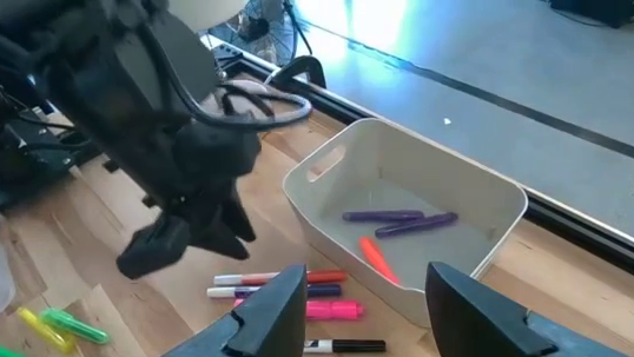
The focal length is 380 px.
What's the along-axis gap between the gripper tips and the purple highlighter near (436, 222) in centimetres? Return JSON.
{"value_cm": 28.1}
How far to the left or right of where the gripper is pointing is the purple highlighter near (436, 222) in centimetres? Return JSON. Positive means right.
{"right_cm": 9.6}
